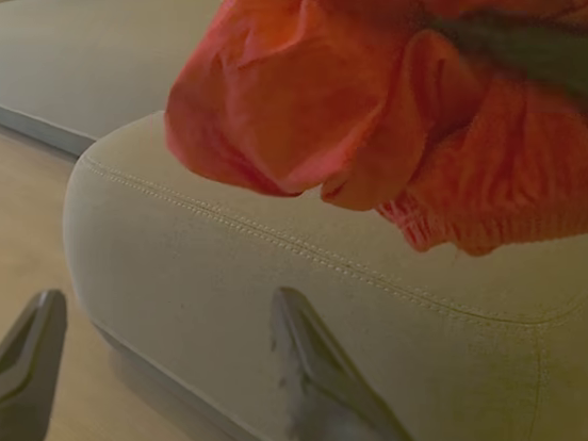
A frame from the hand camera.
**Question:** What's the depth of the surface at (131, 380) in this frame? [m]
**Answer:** ~0.714 m

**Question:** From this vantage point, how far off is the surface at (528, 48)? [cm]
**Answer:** ~17.8 cm

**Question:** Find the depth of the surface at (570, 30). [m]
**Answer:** ~0.176 m

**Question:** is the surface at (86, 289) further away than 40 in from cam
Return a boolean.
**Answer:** False

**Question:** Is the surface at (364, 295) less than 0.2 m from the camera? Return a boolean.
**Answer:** False

